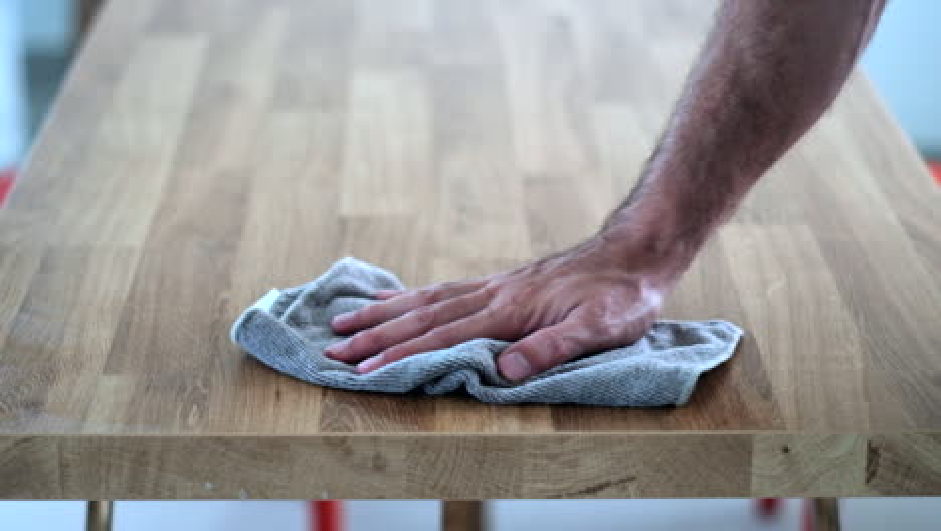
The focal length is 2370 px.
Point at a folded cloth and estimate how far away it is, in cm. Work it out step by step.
Pixel: (473, 363)
Opposite edges: (232, 330), (726, 359)
Size in pixels = √((726 - 232)² + (359 - 330)²) = 495 px
Physical size ≈ 27.0 cm
Depth = focal length · physical size / size in pixels = 2370 · 27.0 / 495 = 129.3 cm
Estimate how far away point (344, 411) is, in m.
1.26
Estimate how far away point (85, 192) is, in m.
1.52
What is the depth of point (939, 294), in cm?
139.8
